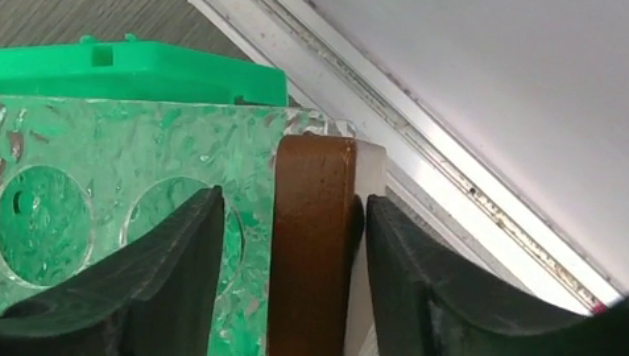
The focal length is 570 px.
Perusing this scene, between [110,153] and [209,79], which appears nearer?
[110,153]

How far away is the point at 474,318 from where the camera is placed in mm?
69

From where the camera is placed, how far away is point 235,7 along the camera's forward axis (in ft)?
0.97

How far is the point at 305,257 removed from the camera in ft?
0.42

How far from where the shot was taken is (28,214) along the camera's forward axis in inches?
6.46

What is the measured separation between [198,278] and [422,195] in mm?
201

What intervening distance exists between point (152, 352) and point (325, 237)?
52 millimetres

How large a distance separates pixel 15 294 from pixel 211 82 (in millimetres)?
88

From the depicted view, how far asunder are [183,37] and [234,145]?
12.8 cm

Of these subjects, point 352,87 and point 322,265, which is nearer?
point 322,265

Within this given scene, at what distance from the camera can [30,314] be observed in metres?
0.07

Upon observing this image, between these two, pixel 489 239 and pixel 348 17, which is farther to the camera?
pixel 489 239

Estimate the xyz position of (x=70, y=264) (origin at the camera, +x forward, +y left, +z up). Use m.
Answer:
(0.162, 0.069, -0.024)

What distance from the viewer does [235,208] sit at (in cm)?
14.9

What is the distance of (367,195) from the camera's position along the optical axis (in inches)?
5.57

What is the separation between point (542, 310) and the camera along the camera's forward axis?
0.242 feet

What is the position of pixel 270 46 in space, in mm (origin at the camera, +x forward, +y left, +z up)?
(298, 23, 70)

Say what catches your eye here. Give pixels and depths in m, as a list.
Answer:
- bright green bin (4, 65): 0.174 m
